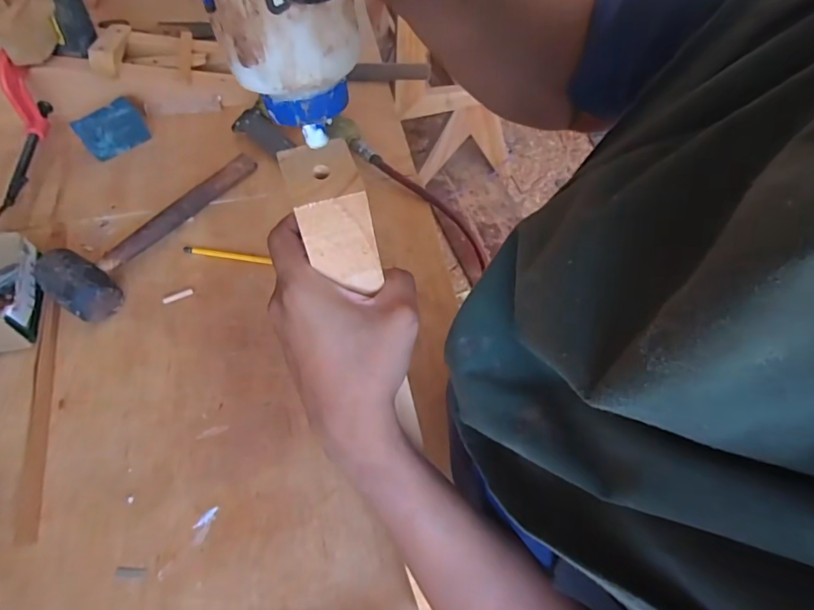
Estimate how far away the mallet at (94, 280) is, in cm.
64.7
